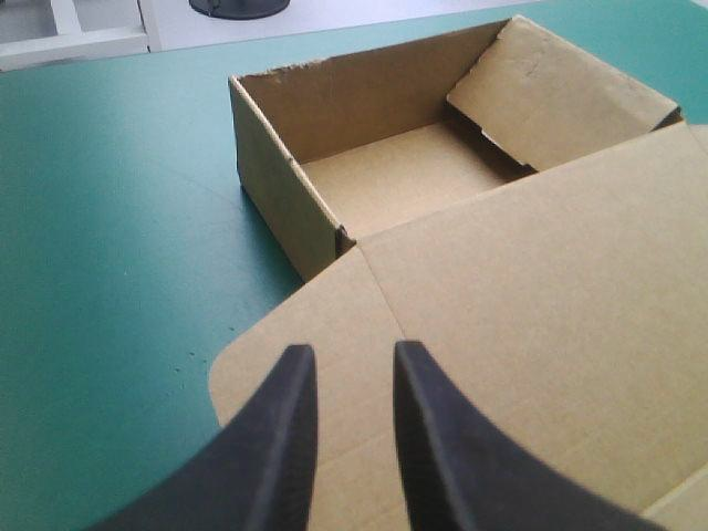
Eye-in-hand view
> Let me know the depth of the tray @ (376, 178). Report lengths in centimeters. Format: JSON
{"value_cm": 49.0}
> Distance of the point at (574, 259) from the lens, in centimeters? Format: JSON
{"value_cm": 27.9}
